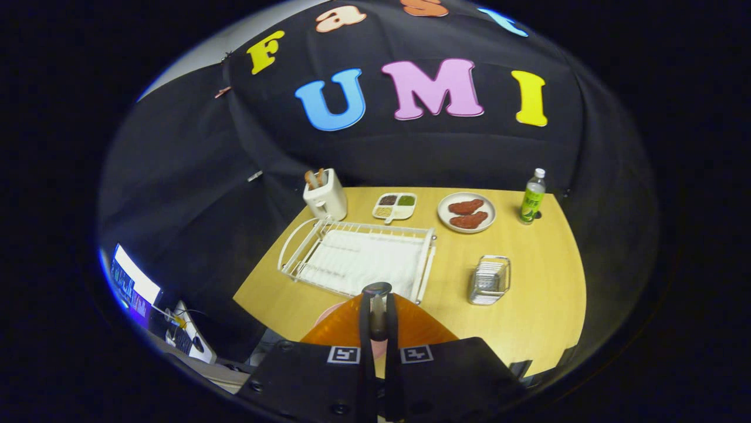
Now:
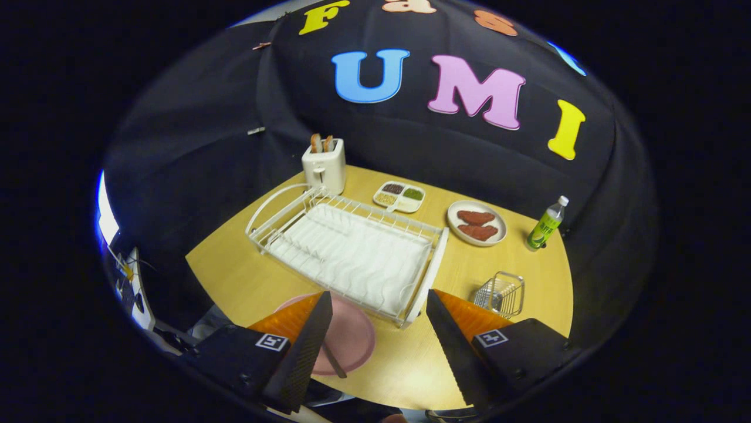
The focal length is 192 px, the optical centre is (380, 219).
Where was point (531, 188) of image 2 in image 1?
[515, 164]
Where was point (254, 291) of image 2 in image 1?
[297, 310]
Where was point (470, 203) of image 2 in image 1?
[459, 195]
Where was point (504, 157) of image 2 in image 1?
[479, 144]
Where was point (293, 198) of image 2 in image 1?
[307, 232]
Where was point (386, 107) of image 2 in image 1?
[360, 128]
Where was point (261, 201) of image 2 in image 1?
[282, 237]
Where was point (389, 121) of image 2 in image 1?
[365, 140]
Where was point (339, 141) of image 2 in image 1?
[330, 171]
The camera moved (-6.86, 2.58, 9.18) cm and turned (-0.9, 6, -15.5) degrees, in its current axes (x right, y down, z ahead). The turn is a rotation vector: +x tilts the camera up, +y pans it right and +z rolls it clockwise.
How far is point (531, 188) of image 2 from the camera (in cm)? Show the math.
Match in image 1: (515, 164)
Lens distortion: too large to triangulate
Estimated depth ≈ 62.1 cm
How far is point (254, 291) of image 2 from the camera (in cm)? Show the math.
Match in image 1: (297, 310)
Lens distortion: too large to triangulate
Estimated depth ≈ 32.8 cm
